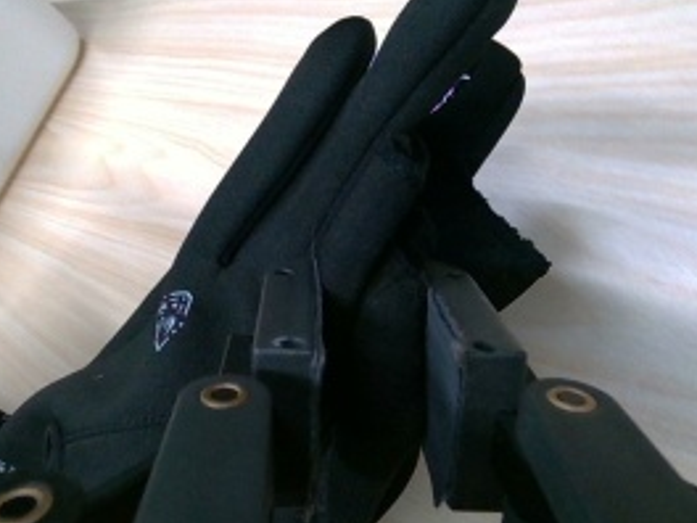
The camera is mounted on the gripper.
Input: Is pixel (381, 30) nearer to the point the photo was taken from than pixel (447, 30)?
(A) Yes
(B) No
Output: B
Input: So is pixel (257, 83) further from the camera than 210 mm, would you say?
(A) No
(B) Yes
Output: B
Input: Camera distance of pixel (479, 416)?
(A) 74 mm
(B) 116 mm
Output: A
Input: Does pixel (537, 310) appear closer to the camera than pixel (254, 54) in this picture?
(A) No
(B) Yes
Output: B
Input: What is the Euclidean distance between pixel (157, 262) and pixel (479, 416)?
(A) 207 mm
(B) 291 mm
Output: A
